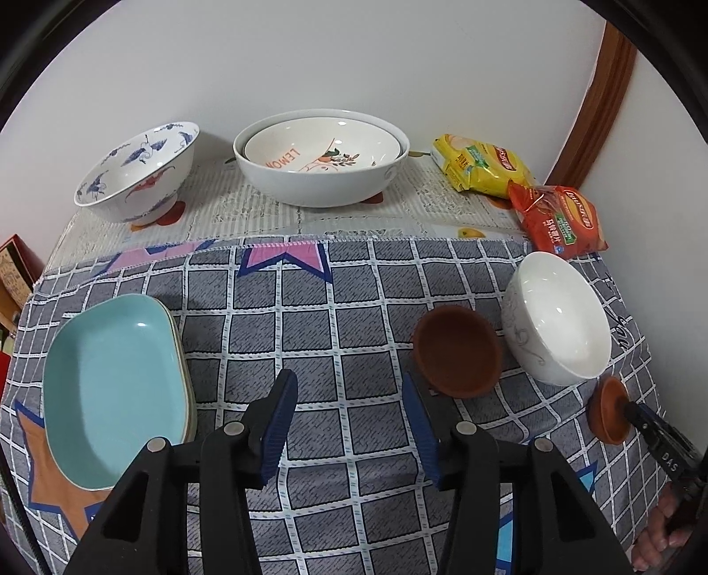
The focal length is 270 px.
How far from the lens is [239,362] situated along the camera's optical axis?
0.185 metres

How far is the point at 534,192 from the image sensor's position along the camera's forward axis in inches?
10.00

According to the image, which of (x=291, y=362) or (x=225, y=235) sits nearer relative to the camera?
(x=291, y=362)

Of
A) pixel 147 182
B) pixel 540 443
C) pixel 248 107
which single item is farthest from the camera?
pixel 248 107

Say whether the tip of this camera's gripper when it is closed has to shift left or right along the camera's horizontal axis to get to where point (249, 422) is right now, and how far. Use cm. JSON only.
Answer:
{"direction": "left", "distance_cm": 3.1}

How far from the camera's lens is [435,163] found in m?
0.369

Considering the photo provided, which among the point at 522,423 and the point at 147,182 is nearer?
the point at 522,423

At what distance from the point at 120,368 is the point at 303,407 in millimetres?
153

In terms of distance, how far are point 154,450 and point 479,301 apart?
10.01 inches

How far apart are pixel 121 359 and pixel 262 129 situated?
0.991ft

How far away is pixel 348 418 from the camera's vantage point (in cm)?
17.1

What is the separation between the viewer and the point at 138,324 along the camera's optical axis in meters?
0.170

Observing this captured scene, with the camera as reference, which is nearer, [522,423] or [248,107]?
[522,423]

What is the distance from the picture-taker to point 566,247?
0.241 m

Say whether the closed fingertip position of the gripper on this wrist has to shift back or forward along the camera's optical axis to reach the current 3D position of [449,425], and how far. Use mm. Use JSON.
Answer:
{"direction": "back", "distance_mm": 55}

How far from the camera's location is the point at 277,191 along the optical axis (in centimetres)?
23.1

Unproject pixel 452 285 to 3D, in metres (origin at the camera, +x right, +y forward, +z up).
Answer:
(0.093, 0.234, 0.020)

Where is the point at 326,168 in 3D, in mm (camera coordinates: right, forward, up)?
(-28, 302, 170)

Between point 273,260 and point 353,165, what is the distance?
6.97 inches

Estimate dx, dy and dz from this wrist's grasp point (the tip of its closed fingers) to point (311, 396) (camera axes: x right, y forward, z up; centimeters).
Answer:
(-2.5, 4.6, -2.6)

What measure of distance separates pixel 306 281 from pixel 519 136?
1.608 ft

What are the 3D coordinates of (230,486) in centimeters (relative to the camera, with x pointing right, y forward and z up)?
(-2.9, 5.0, -4.3)

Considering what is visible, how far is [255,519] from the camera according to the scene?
0.404ft

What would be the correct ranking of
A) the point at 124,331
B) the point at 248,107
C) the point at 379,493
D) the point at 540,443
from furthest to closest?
the point at 248,107
the point at 124,331
the point at 379,493
the point at 540,443

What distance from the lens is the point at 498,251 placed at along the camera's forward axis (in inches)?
10.20

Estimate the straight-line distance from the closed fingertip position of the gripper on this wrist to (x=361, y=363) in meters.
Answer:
0.064

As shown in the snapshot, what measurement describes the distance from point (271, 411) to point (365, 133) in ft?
1.141
